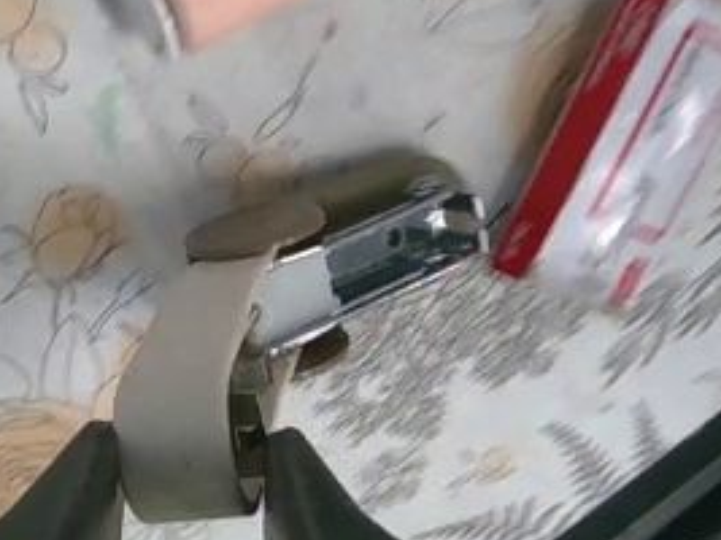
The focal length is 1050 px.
* **depth at the beige stapler at column 384, row 244:** 19 cm
* **distance between the spot at pixel column 676, row 274 and the spot at pixel column 379, row 360:** 8 cm
* **the spot at pixel column 225, row 85 camera distance:** 20 cm
* **camera proximity the spot at pixel column 398, row 249 vs the spot at pixel column 676, row 274:** the spot at pixel column 398, row 249
* **farther from lens, the spot at pixel column 44, row 58 or the spot at pixel column 379, row 360:** the spot at pixel column 379, row 360
